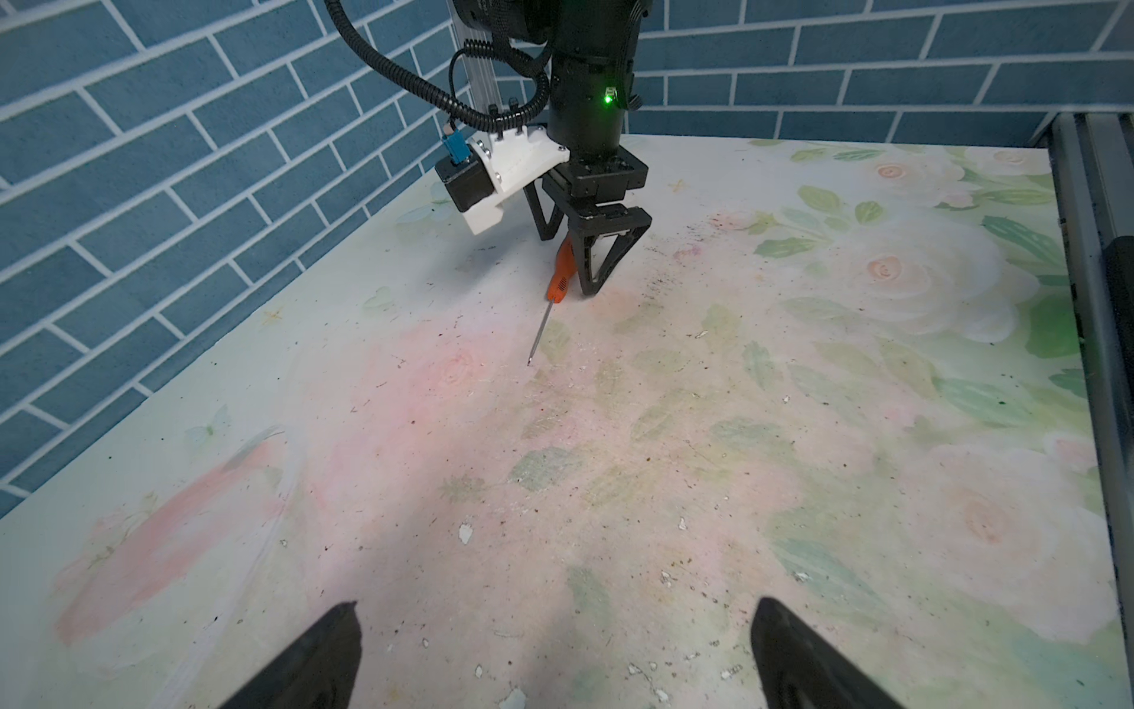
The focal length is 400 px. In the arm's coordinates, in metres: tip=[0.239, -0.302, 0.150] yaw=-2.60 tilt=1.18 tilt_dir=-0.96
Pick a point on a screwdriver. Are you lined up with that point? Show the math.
Screwdriver: pixel (561, 289)
Going straight down, the gripper lands at: (600, 681)
Error right in the picture ≈ -0.010 m
Error up in the picture ≈ 0.279 m
Picture right, in the arm's axes = (cos(yaw), sin(yaw)) = (cos(-2.60), sin(-2.60)) = (-0.857, -0.516)
Picture up, in the arm's axes = (-sin(yaw), cos(yaw)) = (0.516, -0.857)
Move = error right × picture right + error up × picture up = -0.010 × (-0.857, -0.516) + 0.279 × (0.516, -0.857) = (0.153, -0.234) m
New position = tip + move = (0.239, -0.302) + (0.153, -0.234) = (0.392, -0.536) m
Distance to move = √(0.153² + (-0.234)²) = 0.280 m
Lined up (within 0.02 m)? 0.280 ≥ 0.02, so no
